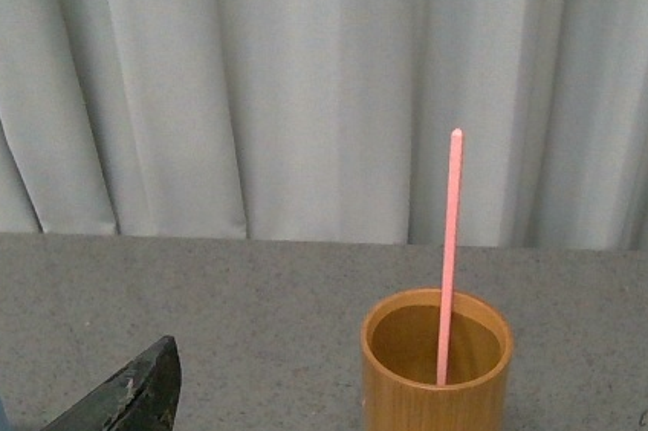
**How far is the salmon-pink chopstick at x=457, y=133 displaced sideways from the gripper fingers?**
4.3 centimeters to the right

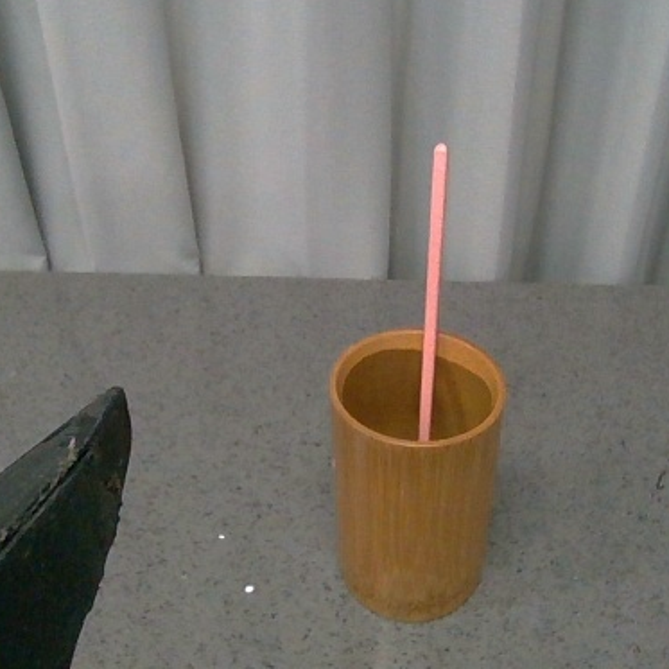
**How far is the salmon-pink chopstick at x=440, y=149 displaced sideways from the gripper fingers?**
3.7 centimeters to the right

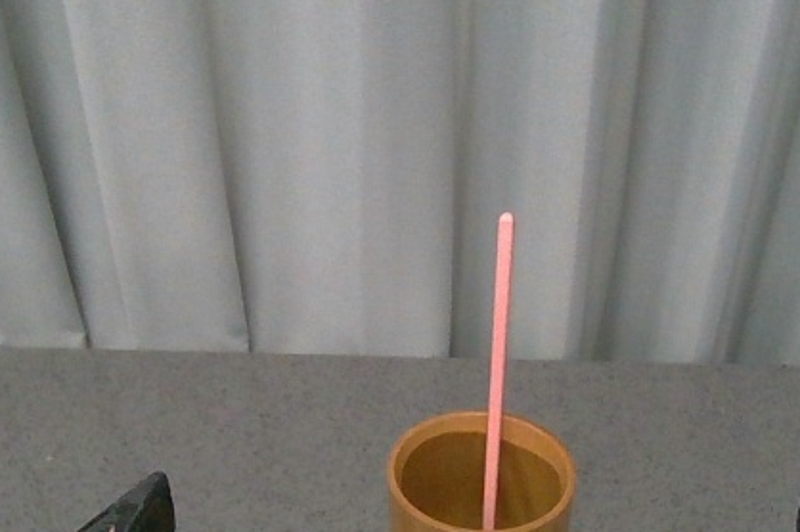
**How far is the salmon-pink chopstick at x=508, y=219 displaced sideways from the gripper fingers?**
3.8 centimeters to the right

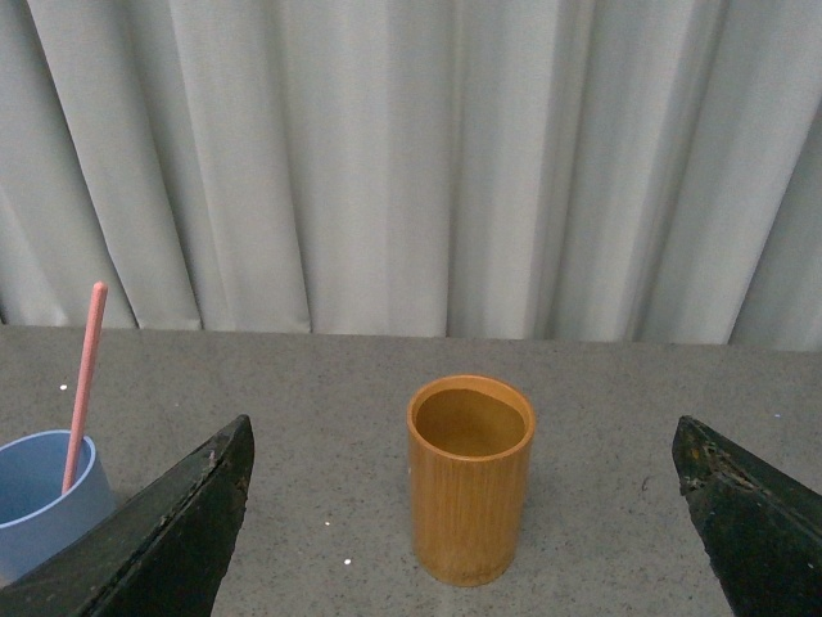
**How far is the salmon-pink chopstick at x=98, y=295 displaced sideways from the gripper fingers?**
21.0 centimeters to the left

